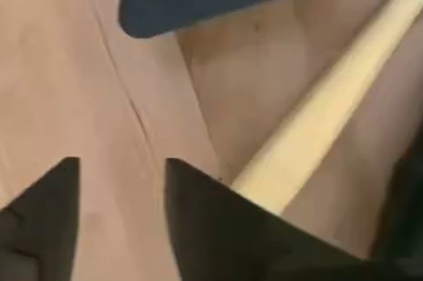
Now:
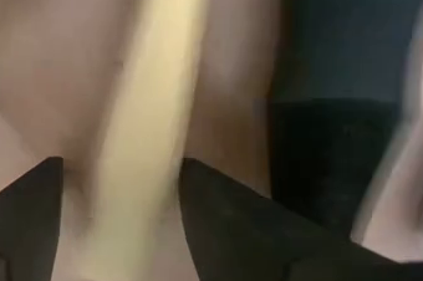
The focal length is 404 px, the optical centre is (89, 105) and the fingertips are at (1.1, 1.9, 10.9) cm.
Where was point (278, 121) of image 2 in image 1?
[405, 178]
